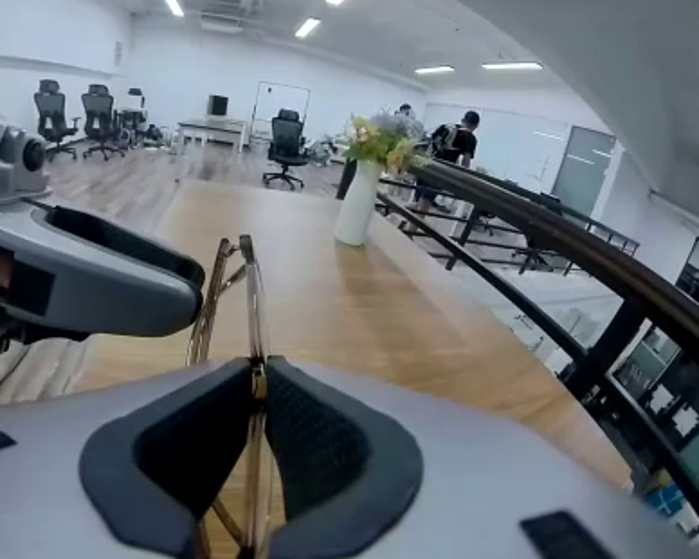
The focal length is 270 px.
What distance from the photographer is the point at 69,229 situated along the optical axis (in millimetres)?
96

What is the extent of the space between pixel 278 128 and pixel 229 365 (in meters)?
4.185

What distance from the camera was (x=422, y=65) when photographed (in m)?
5.201

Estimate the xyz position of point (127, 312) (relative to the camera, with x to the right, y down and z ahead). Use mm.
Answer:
(-82, 17, 81)

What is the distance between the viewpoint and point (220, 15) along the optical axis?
11.063 ft

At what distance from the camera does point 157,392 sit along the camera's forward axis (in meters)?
0.070

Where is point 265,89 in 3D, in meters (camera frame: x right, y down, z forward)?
(-1.529, -3.909, 4.536)

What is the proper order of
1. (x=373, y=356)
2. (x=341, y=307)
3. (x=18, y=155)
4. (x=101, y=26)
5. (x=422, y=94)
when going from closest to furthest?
(x=18, y=155)
(x=373, y=356)
(x=341, y=307)
(x=101, y=26)
(x=422, y=94)

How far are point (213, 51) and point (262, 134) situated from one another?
2108 millimetres

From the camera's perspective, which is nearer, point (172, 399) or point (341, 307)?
point (172, 399)

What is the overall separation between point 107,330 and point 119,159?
4.513 m

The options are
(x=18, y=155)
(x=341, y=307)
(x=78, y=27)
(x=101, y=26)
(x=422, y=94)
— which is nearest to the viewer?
(x=18, y=155)

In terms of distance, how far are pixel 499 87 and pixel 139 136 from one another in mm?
7162

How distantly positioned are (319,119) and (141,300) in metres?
6.130

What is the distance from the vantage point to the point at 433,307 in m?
0.627

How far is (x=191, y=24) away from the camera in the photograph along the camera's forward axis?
3316mm

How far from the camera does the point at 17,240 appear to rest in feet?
0.153

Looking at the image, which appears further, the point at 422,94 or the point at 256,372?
the point at 422,94

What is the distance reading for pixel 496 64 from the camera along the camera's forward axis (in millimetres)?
3914

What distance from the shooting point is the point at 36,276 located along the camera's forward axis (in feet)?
0.178

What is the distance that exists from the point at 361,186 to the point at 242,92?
18.231 feet

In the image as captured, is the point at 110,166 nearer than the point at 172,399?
No

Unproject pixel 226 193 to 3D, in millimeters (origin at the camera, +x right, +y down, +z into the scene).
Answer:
(-407, -284, 813)
